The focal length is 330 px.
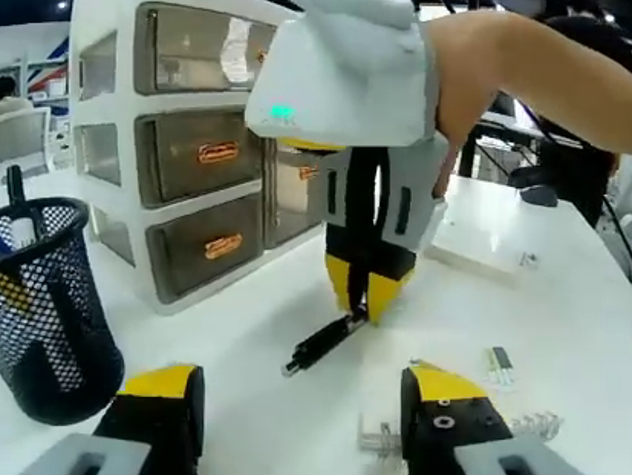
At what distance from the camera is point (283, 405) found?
15.4 centimetres

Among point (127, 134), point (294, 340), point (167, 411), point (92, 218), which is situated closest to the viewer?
point (167, 411)

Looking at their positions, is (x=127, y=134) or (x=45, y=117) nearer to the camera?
(x=127, y=134)

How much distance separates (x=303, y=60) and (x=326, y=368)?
0.162m

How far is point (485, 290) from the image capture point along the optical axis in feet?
0.857

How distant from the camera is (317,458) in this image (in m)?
0.124

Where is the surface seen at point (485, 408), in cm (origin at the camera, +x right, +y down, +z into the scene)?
(5.2, 5.3, 7.9)

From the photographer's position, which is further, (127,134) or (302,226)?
(302,226)

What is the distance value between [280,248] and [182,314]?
12.3 cm

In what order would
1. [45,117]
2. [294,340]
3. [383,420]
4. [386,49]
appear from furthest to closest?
1. [45,117]
2. [294,340]
3. [383,420]
4. [386,49]

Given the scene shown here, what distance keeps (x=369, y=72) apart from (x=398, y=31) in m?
0.020

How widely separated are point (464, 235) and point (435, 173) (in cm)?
22.2

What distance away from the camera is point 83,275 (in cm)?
12.7

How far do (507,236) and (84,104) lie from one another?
1.617 ft

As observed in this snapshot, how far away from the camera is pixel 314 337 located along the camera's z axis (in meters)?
0.196

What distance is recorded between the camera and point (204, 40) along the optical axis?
175 mm

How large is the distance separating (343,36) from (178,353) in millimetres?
192

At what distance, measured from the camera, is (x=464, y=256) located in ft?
0.998

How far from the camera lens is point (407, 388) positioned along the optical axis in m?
0.107

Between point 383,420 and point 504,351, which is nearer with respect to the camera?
point 383,420

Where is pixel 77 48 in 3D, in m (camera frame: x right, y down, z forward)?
(-0.217, -0.167, 0.194)

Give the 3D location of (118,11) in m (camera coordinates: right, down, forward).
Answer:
(-0.126, -0.142, 0.139)

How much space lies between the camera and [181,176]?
197mm
